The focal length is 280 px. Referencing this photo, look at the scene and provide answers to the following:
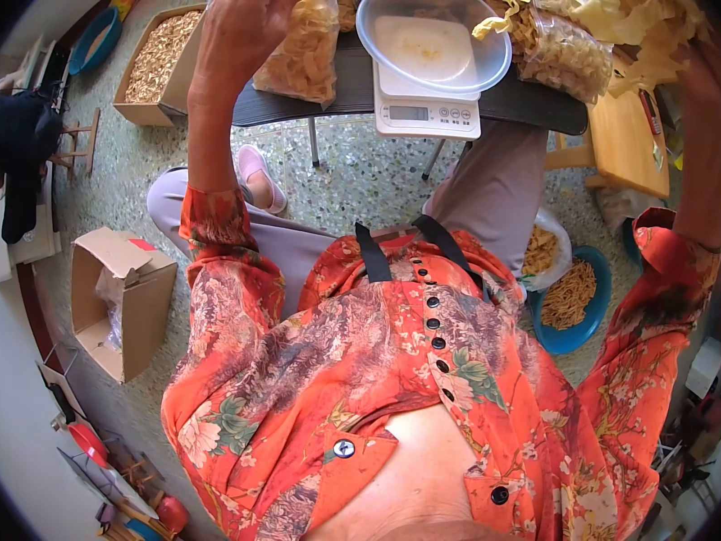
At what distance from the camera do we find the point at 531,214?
0.385 metres

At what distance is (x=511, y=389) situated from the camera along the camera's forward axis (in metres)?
0.186

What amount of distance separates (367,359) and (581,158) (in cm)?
66.0

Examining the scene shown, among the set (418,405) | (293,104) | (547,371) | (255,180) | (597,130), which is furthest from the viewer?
(255,180)

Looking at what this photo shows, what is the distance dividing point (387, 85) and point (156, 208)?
0.370m

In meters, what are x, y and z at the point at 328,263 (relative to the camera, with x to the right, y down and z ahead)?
(-0.047, -0.011, 0.410)

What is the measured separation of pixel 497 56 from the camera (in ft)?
0.713

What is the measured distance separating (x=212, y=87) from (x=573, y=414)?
387 millimetres

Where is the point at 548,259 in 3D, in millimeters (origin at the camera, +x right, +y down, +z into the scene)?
(613, -32, 756)

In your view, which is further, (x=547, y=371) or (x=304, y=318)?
(x=304, y=318)

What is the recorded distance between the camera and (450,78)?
262mm

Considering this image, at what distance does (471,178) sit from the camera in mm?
424

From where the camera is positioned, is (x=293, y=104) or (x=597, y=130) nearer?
(x=293, y=104)

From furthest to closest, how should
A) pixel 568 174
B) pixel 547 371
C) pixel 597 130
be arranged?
pixel 568 174
pixel 597 130
pixel 547 371

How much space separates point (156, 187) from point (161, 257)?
53.9cm

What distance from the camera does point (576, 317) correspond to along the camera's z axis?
0.901 m

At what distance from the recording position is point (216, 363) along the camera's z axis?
7.71 inches

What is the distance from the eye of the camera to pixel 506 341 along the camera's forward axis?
229mm

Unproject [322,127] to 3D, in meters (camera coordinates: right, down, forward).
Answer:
(-0.121, -0.445, 0.778)

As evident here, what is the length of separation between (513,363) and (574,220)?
1.046 metres

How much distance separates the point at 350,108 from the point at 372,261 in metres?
0.214

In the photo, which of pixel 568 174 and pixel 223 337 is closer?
pixel 223 337

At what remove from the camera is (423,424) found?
0.152 metres
